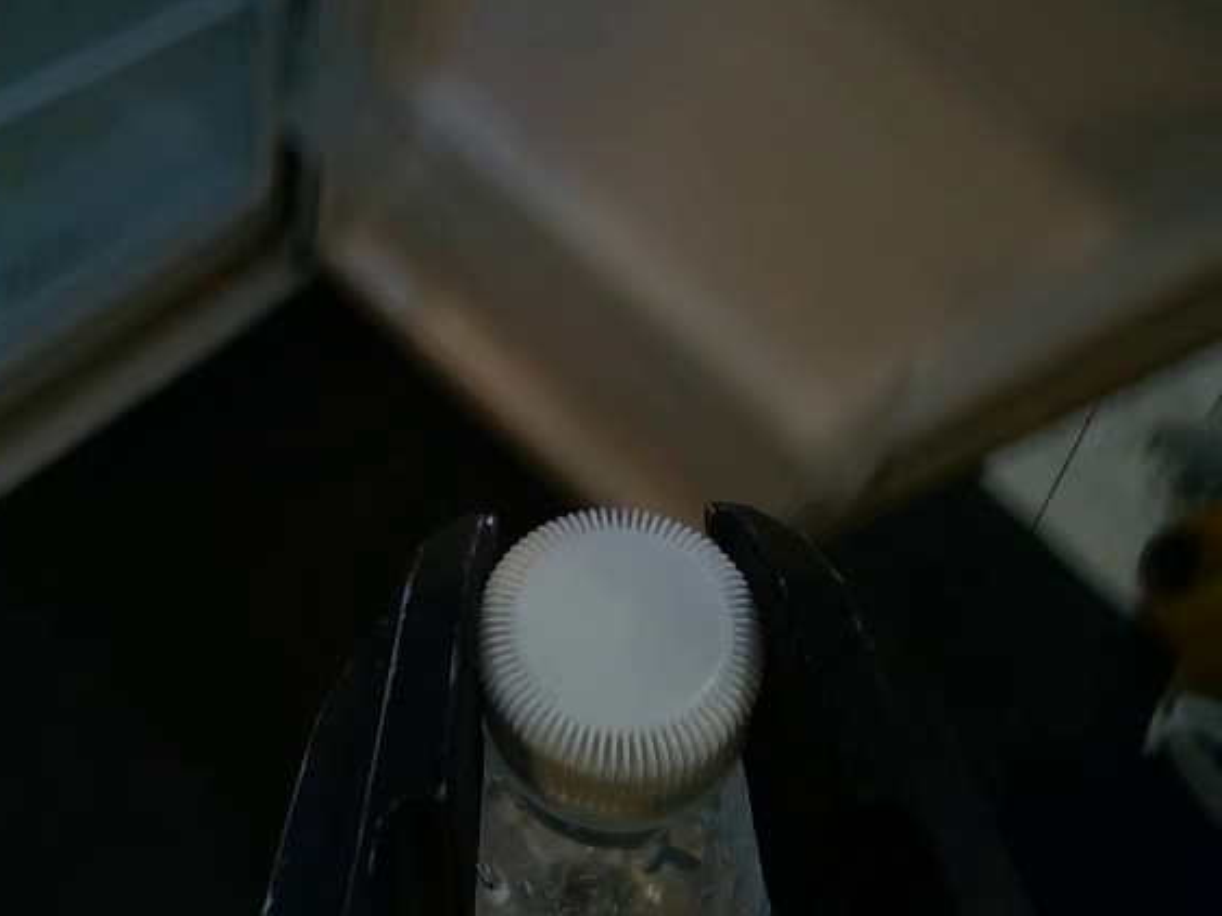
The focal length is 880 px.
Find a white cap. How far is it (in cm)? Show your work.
Location: (617, 617)
Opposite edges: (620, 511), (620, 821)
Size in the image = 821 - 511 = 310 px
Physical size: about 2.9 cm
Depth = focal length * physical size / size in the image = 880 * 2.9 / 310 = 8.2 cm
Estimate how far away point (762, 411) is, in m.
0.561
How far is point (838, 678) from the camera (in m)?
0.074
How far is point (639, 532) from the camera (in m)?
0.089
